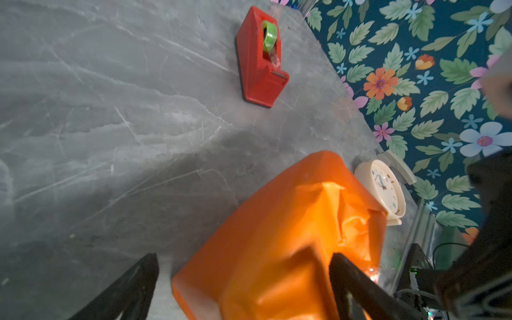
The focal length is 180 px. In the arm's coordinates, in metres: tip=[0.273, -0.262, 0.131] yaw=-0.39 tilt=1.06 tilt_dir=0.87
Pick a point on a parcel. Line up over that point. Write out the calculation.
Parcel: pixel (276, 235)
Going straight down, the gripper lands at: (244, 266)
Offset right in the image ≈ 0.018 m
Offset up in the image ≈ 0.015 m
Image right, in the arm's axes = (cos(yaw), sin(yaw)) = (cos(-0.39), sin(-0.39)) = (0.925, -0.380)
Image up, in the arm's axes = (-sin(yaw), cos(yaw)) = (0.380, 0.925)
Move = offset right × image right + offset up × image up = 0.018 × (0.925, -0.380) + 0.015 × (0.380, 0.925) = (0.022, 0.007) m
New position = tip + move = (0.273, -0.262) + (0.022, 0.007) = (0.295, -0.255) m
Length of the move = √(0.022² + 0.007²) = 0.023 m
Lined up before the move (within 0.02 m)? 0.023 ≥ 0.02, so no
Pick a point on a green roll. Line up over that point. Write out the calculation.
Green roll: pixel (268, 36)
Going straight down, the gripper lands at: (244, 266)
Offset right in the image ≈ 0.065 m
Offset up in the image ≈ 0.318 m
Image right, in the arm's axes = (cos(yaw), sin(yaw)) = (cos(-0.39), sin(-0.39)) = (0.925, -0.380)
Image up, in the arm's axes = (-sin(yaw), cos(yaw)) = (0.380, 0.925)
Move = offset right × image right + offset up × image up = 0.065 × (0.925, -0.380) + 0.318 × (0.380, 0.925) = (0.181, 0.269) m
New position = tip + move = (0.273, -0.262) + (0.181, 0.269) = (0.454, 0.007) m
Length of the move = √(0.181² + 0.269²) = 0.324 m
Lined up before the move (within 0.02 m)? 0.324 ≥ 0.02, so no
